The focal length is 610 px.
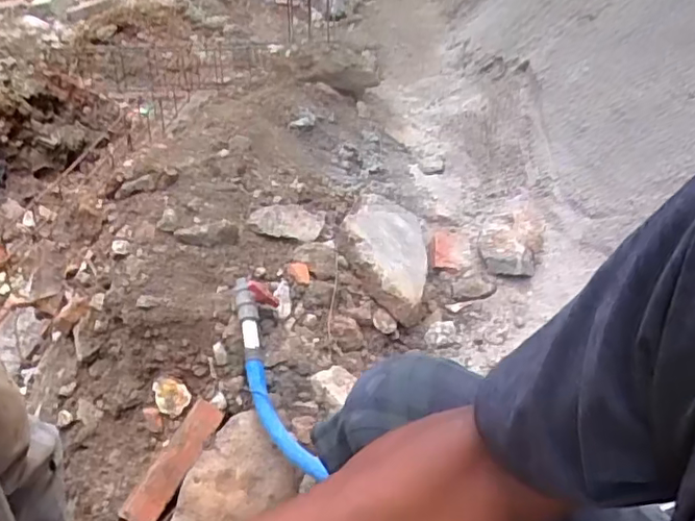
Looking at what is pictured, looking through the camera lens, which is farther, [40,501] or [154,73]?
[154,73]

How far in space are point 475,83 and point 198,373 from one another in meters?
1.326

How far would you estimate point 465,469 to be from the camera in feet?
1.199

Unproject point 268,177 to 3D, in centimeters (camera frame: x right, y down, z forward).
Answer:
(-15.6, -16.3, 120.5)

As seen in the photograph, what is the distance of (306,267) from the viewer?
1057mm

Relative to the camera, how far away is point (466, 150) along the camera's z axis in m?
1.542

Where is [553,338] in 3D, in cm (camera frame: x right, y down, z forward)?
(10.8, 4.1, 32.1)

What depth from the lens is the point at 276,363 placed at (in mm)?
943

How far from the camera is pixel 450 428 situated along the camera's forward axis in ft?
1.244

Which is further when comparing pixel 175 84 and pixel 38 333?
pixel 175 84

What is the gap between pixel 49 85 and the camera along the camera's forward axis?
1.916 meters

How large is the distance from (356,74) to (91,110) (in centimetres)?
99.8

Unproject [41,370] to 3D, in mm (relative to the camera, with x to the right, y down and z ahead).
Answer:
(-537, 192, 1073)

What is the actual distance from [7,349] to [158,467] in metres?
0.686

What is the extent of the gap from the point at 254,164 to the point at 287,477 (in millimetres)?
621

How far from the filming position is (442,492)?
362 mm

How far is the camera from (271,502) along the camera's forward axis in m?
0.812

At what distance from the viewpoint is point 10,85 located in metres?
1.791

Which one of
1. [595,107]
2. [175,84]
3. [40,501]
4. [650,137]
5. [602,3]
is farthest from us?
[175,84]

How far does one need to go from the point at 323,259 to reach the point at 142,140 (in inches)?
54.68

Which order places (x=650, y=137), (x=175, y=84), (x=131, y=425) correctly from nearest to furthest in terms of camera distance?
(x=131, y=425), (x=650, y=137), (x=175, y=84)

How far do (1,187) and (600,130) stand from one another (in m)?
1.633

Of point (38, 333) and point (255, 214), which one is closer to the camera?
point (255, 214)
